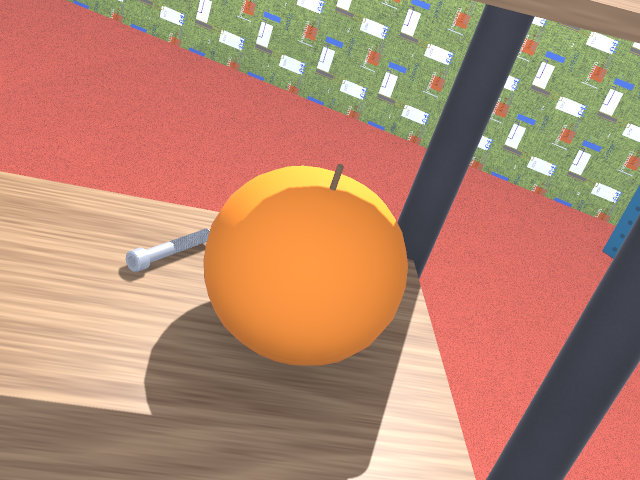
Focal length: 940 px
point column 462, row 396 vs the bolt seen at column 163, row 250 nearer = the bolt seen at column 163, row 250
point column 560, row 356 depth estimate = 28.9 cm
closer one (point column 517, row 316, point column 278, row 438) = point column 278, row 438
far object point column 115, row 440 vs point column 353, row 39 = point column 353, row 39
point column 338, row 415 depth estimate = 36.1 cm
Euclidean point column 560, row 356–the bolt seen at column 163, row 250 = 18.3 cm
